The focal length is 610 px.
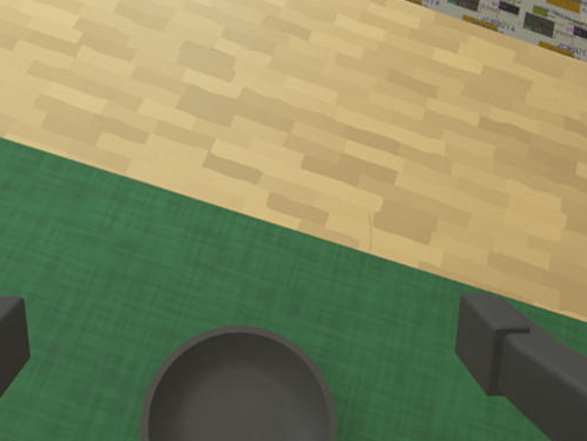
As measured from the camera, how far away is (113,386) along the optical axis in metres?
0.246

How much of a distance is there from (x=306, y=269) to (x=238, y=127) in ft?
0.273

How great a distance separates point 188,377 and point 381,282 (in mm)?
100

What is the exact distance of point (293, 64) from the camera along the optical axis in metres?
0.335

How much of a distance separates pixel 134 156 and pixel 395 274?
0.138 m

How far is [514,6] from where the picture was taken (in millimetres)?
1457

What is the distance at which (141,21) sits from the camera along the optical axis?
33.0 cm

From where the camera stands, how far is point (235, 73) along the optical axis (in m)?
0.326

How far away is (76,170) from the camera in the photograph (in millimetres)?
285

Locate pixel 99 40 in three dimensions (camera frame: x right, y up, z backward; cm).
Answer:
(-10.3, 9.5, -32.1)

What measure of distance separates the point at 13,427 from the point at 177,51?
0.661 feet

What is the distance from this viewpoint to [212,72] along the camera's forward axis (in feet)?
1.062

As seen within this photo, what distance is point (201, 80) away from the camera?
0.320m

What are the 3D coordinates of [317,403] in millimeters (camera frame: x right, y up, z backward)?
(10, -75, -246)

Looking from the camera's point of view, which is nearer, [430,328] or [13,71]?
[430,328]
